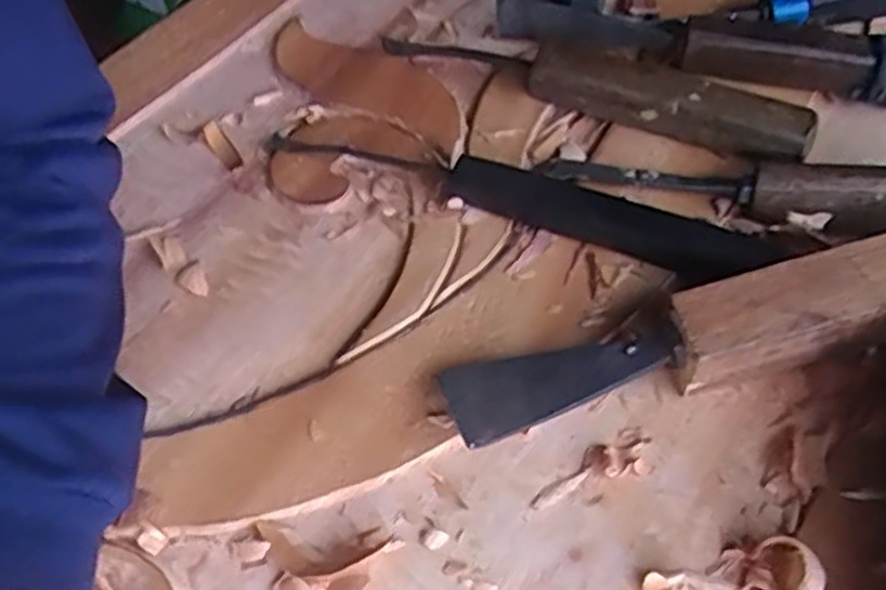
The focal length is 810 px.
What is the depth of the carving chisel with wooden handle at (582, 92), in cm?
40.4
